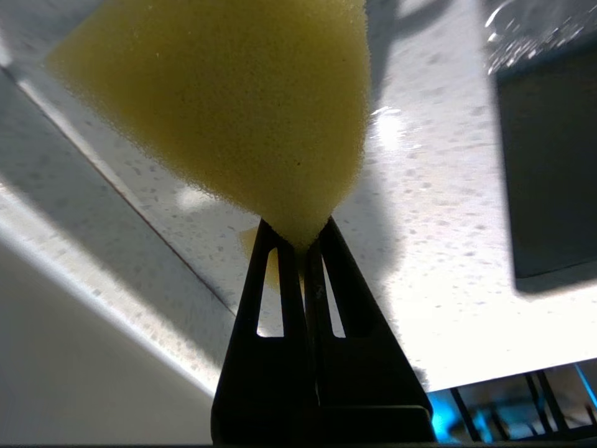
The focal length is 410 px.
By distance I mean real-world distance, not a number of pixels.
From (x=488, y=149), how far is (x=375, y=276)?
0.286 ft

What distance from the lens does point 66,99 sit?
0.148 meters

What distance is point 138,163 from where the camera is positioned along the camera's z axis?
0.166 metres

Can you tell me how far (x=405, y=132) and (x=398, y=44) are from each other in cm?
3.6

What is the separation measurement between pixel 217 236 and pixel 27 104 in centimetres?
9.7

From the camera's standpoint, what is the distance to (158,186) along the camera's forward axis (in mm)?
174

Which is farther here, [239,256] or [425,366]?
[425,366]

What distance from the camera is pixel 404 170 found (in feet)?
0.590

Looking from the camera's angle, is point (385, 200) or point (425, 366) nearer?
point (385, 200)

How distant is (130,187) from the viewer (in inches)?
6.80

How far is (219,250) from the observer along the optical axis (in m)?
0.205

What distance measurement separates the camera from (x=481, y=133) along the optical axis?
0.170 m

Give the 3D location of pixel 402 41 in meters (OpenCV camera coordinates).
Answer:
(0.035, -0.062, 0.142)

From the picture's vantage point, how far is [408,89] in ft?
0.507

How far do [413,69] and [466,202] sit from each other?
0.244 ft

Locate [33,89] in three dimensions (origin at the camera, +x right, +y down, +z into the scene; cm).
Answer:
(-9.9, -5.1, 14.4)
